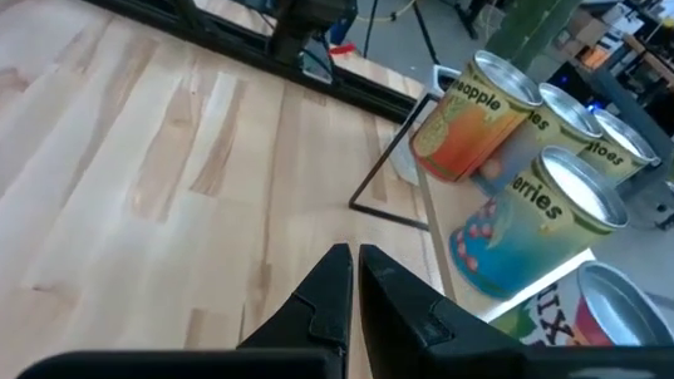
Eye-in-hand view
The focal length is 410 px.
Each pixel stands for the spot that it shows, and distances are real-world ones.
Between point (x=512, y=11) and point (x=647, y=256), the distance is 286.8 cm.
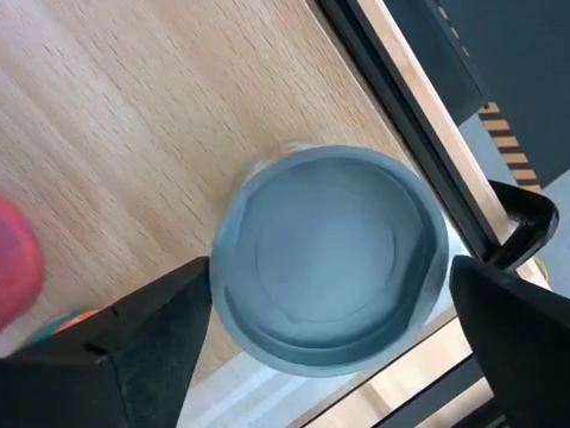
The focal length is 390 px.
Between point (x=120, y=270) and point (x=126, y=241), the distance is 1.2 cm.
